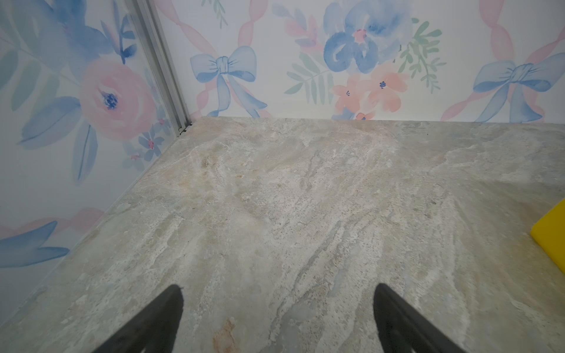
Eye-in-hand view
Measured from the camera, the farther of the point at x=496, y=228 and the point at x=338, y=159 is the point at x=338, y=159.
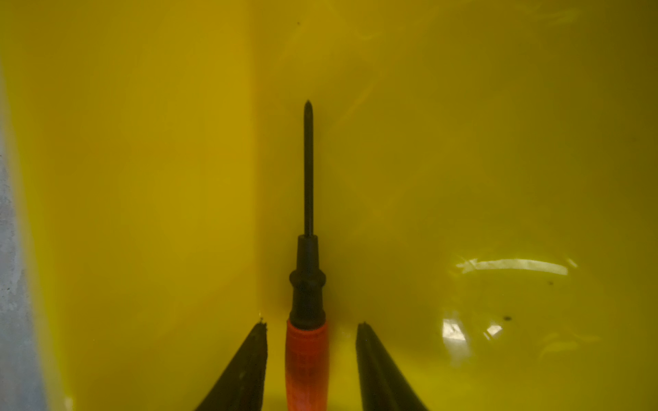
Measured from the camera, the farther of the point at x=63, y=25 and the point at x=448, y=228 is the point at x=448, y=228.
